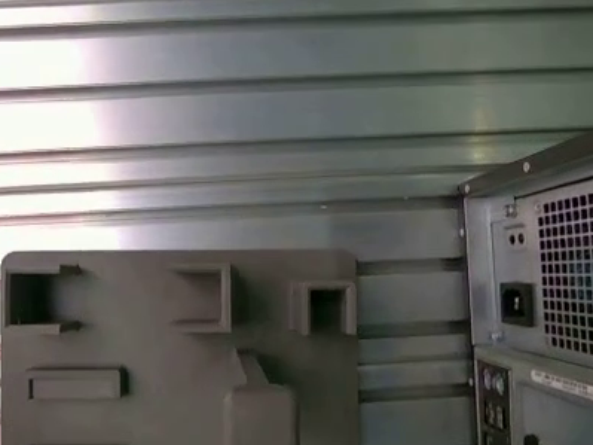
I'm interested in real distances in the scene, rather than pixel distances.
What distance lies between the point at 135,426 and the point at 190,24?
25.1cm

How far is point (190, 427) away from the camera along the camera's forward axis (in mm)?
344

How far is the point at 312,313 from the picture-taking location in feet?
1.171

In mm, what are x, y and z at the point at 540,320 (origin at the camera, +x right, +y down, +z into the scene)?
(127, 52, 320)

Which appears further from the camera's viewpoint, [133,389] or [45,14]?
[45,14]

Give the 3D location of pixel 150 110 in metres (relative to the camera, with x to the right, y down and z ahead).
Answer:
(-0.091, -0.070, 0.366)

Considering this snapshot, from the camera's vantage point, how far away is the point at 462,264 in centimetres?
38.2

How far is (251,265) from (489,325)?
0.489 ft

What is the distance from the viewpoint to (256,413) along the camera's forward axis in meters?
0.216

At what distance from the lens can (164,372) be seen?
34.5cm

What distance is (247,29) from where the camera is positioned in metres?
0.378

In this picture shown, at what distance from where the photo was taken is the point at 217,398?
0.348 metres

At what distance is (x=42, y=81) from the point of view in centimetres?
36.0

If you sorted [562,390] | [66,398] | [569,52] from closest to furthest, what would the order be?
1. [562,390]
2. [66,398]
3. [569,52]

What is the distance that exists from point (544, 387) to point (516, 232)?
9.2 cm

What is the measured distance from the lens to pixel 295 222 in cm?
37.1

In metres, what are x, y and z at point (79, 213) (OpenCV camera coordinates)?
(-0.134, -0.006, 0.355)

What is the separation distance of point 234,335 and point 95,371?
0.084m

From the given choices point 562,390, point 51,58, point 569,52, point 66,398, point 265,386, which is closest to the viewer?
point 265,386

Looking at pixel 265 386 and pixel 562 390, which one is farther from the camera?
pixel 562 390

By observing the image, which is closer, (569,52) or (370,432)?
(370,432)

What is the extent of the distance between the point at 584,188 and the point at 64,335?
0.944 feet

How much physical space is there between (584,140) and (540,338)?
0.116 metres
